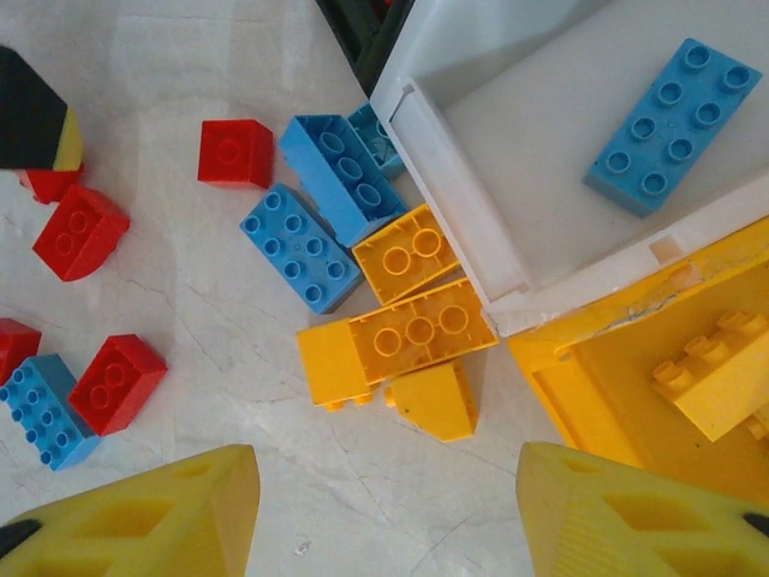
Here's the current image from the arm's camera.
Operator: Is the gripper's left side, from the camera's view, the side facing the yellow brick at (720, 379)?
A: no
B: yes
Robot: A: no
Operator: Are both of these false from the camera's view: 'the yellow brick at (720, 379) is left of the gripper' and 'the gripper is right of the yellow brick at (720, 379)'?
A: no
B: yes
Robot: B: yes
